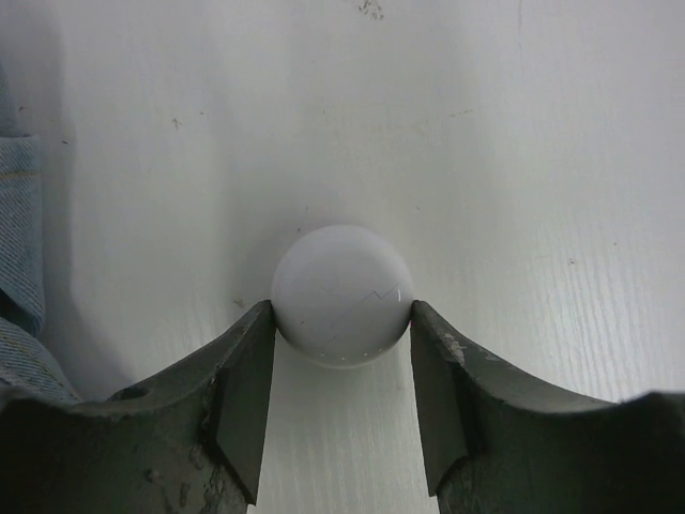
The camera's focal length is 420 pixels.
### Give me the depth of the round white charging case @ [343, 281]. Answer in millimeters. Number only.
133

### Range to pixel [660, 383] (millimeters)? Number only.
164

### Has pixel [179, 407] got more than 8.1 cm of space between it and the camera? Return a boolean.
False

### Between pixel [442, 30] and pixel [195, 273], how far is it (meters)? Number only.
0.126

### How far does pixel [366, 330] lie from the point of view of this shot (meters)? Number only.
0.133

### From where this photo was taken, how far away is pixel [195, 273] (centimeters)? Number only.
14.5

